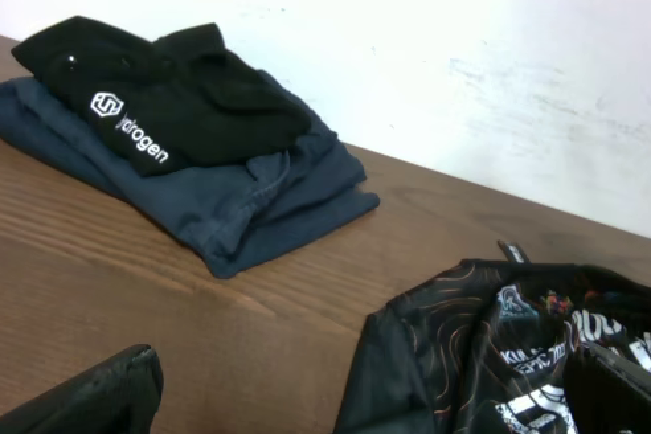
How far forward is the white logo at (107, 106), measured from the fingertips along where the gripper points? 0.272 m
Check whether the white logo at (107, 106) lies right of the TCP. No
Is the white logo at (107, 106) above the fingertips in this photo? Yes
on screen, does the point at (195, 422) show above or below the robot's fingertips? Below
